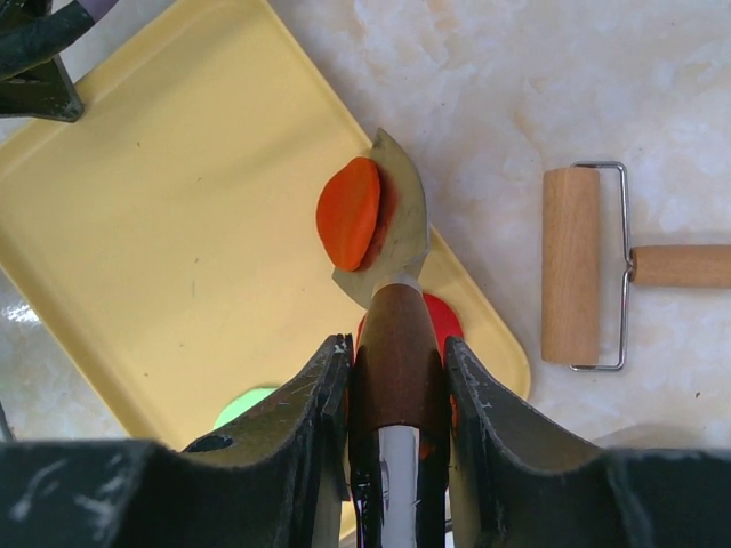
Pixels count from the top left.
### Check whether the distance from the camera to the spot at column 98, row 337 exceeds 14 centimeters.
Yes.

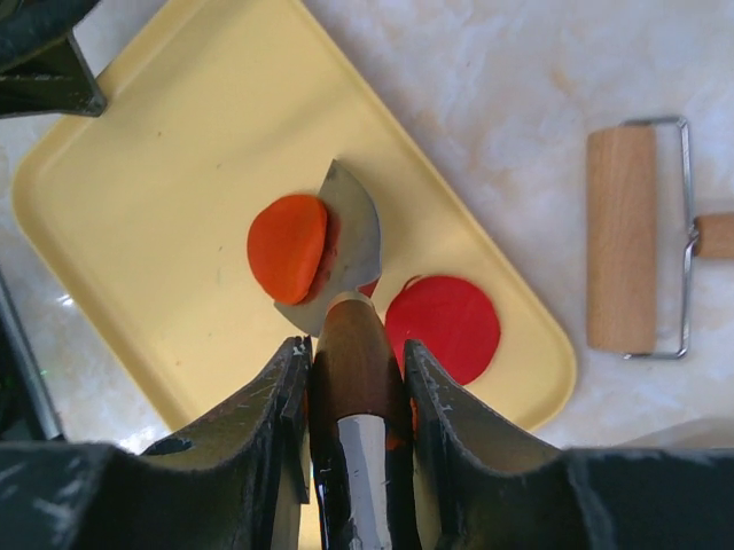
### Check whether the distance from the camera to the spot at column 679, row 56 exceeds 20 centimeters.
Yes.

